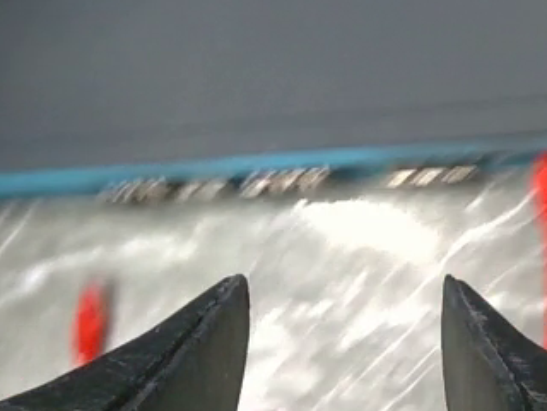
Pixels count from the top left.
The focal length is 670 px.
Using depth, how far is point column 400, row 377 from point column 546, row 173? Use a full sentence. Measured point to point, point column 400, row 377 and point column 546, row 173 are 11.6 cm apart.
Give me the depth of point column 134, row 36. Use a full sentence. The range from the camera to point column 134, row 36 is 34.0 cm.
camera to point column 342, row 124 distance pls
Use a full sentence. From the viewpoint of this photo, point column 342, row 124 is 29.8 cm away.
